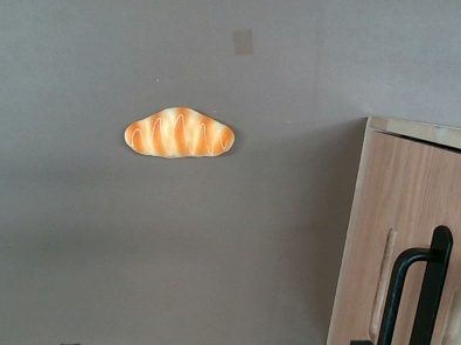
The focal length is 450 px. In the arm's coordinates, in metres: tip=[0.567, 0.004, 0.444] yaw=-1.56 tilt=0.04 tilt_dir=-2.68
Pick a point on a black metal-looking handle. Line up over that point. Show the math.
Black metal-looking handle: at (437, 255)
Going straight down, the gripper lands at: (230, 157)
Offset right in the picture ~ 0.161 m
Offset up in the picture ~ -0.041 m
Picture right, in the arm's axes = (cos(yaw), sin(yaw)) = (cos(-1.56), sin(-1.56)) = (0.011, -1.000)
Picture up, in the arm's axes = (-sin(yaw), cos(yaw)) = (1.000, 0.011)
Move = offset right * picture right + offset up * picture up = 0.161 * (0.011, -1.000) + (-0.041) * (1.000, 0.011) = (-0.039, -0.161) m
New position = tip + move = (0.567, 0.004) + (-0.039, -0.161) = (0.528, -0.157) m
Length of the move = sqrt((-0.039)**2 + (-0.161)**2) = 0.166 m
Lined up to begin with (within 0.02 m)? 0.166 >= 0.02, so no
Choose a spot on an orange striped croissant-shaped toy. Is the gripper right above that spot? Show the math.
Orange striped croissant-shaped toy: at (177, 131)
Going straight down, the gripper lands at: (230, 157)
Offset right in the picture ~ -0.064 m
Offset up in the picture ~ 0.039 m
Picture right, in the arm's axes = (cos(yaw), sin(yaw)) = (cos(-1.56), sin(-1.56)) = (0.011, -1.000)
Picture up, in the arm's axes = (-sin(yaw), cos(yaw)) = (1.000, 0.011)
Move = offset right * picture right + offset up * picture up = -0.064 * (0.011, -1.000) + 0.039 * (1.000, 0.011) = (0.038, 0.064) m
New position = tip + move = (0.567, 0.004) + (0.038, 0.064) = (0.605, 0.068) m
Length of the move = sqrt(0.038**2 + 0.064**2) = 0.074 m
Lined up (within 0.02 m)? 0.074 >= 0.02, so no
